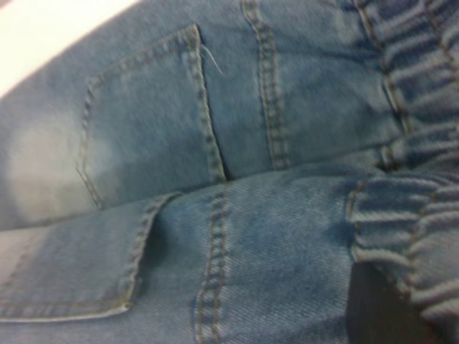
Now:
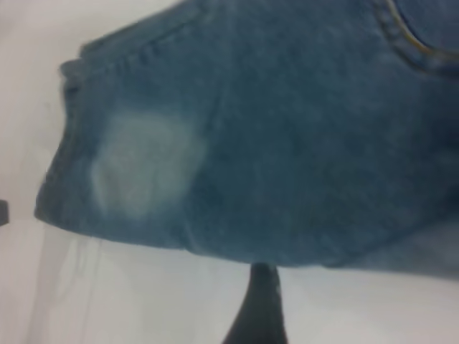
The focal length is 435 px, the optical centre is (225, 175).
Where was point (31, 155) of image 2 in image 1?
out of view
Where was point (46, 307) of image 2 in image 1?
out of view
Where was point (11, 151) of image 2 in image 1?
out of view
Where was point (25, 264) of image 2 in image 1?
out of view
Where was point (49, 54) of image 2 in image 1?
out of view
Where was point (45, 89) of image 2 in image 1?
out of view
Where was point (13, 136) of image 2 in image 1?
out of view
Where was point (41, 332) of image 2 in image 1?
out of view
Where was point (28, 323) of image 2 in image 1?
out of view
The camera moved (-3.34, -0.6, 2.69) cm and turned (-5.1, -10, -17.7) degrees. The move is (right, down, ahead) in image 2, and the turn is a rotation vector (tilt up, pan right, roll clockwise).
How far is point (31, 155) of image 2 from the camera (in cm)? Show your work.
Match in image 1: out of view, so can't triangulate
Depth by eye ~ 58.0 cm
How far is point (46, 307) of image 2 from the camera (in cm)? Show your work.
Match in image 1: out of view, so can't triangulate
Depth by eye ~ 50.6 cm
